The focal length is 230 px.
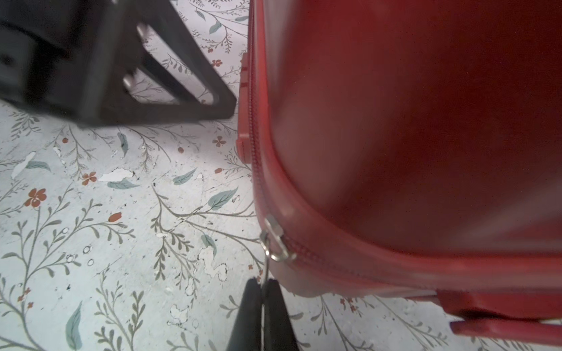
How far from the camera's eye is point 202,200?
0.701 ft

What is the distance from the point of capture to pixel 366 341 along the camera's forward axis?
6.89 inches

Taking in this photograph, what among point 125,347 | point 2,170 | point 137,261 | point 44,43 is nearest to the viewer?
point 44,43

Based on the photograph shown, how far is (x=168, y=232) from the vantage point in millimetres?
196

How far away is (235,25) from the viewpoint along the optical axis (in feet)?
1.224

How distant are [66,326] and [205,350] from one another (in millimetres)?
104

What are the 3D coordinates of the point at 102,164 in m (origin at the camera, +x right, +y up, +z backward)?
(-0.187, 0.011, -0.221)

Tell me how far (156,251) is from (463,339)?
0.802 feet

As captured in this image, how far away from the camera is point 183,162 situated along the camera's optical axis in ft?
0.758

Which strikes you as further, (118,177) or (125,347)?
(118,177)

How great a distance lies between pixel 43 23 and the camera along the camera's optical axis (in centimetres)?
8.2

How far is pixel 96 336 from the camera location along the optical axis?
15.6 cm

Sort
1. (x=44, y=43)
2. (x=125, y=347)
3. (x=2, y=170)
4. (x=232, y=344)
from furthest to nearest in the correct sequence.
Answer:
(x=2, y=170)
(x=125, y=347)
(x=44, y=43)
(x=232, y=344)

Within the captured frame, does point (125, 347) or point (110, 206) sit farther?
point (110, 206)

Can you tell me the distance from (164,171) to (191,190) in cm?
3.7

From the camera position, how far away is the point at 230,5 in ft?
1.324

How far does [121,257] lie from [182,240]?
0.050 meters

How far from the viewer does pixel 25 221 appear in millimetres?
187

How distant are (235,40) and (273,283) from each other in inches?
14.35

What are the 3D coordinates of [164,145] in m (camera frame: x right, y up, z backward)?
(-0.129, 0.031, -0.239)

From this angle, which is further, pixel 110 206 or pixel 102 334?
pixel 110 206

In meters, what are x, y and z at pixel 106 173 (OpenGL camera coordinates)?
(-0.179, 0.002, -0.216)

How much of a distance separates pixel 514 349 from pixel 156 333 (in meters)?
0.259
